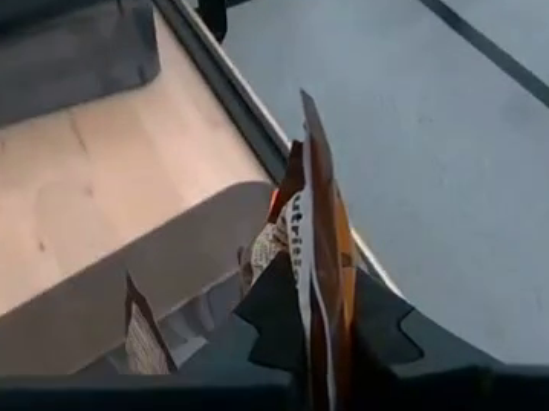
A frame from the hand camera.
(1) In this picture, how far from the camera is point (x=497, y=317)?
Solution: Maybe 1.18 metres.
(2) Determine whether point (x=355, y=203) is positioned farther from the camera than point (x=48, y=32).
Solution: yes
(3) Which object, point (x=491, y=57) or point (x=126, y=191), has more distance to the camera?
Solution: It's point (x=491, y=57).
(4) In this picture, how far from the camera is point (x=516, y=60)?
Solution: Point (x=516, y=60) sits about 1.65 metres away.
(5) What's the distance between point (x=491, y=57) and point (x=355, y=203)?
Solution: Approximately 0.77 metres.
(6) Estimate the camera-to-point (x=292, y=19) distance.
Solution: About 1.80 metres.
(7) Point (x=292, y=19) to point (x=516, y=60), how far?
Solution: Around 0.78 metres.
